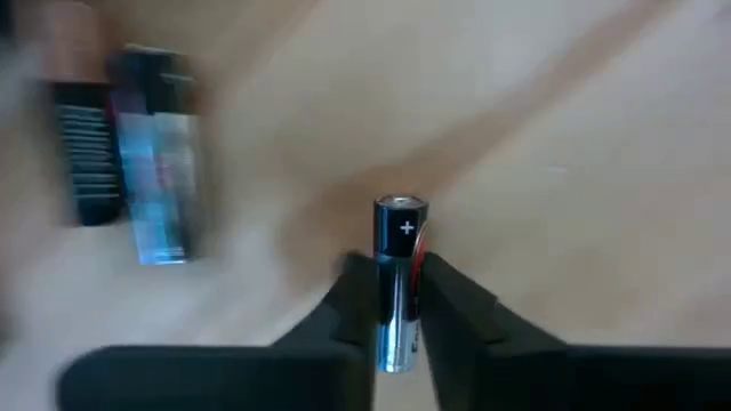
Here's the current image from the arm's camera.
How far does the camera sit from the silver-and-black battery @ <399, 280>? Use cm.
8.4 centimeters from the camera.
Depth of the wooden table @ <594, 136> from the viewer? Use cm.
7.7 centimeters or so.
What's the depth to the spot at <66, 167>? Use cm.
That's 6.9 centimeters.
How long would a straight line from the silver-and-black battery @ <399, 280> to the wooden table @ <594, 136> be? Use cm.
Approximately 5.2 centimeters.
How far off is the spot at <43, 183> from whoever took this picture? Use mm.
70 millimeters, roughly.
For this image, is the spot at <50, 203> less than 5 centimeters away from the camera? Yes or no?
No.
